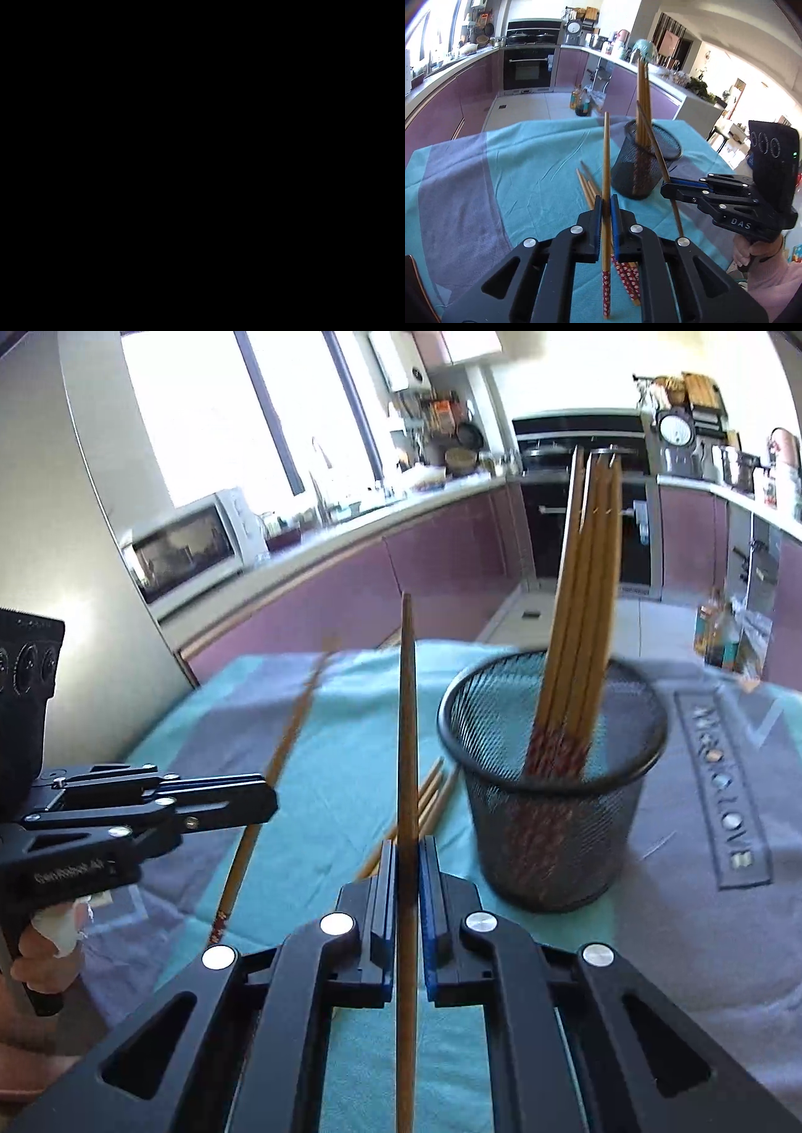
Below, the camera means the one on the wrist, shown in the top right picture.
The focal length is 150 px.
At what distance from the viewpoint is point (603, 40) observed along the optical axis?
1.492 metres

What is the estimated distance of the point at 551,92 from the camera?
6.781 ft

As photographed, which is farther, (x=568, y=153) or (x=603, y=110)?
(x=603, y=110)

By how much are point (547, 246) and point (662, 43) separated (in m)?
3.944

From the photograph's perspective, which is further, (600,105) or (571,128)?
(600,105)

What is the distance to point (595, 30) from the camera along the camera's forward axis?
184.1cm

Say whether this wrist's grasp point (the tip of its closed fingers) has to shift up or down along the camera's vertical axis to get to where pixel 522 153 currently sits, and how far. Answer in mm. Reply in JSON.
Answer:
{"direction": "up", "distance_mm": 46}

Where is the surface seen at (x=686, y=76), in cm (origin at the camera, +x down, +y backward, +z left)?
(-57.9, -83.2, -56.3)

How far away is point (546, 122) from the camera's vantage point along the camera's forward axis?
278 mm

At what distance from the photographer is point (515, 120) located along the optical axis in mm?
1407

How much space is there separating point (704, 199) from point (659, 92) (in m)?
0.812

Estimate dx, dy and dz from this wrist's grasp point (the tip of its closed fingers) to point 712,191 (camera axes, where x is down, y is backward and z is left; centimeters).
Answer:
(0.0, -0.6, -12.1)

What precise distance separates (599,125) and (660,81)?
0.636 meters

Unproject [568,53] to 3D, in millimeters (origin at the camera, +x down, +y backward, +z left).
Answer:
(-1484, -1700, 494)

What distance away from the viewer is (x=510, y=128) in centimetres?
24.5

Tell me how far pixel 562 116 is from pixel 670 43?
10.555 feet

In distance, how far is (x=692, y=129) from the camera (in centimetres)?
48.3

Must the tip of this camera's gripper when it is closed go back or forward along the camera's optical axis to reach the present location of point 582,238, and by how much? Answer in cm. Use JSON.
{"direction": "back", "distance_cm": 5.8}

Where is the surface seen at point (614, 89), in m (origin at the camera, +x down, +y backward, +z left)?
(-0.606, -1.216, -0.083)

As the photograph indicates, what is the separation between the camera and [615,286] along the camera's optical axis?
12.1 centimetres

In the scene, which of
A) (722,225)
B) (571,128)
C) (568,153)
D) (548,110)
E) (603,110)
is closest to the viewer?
(722,225)

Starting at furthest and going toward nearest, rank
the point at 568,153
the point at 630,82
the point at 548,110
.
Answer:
the point at 548,110 > the point at 630,82 > the point at 568,153

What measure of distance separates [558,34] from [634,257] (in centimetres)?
257.7

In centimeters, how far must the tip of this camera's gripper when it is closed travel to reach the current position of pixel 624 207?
8.2

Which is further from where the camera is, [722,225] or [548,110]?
[548,110]

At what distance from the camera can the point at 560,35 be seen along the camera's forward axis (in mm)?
1655
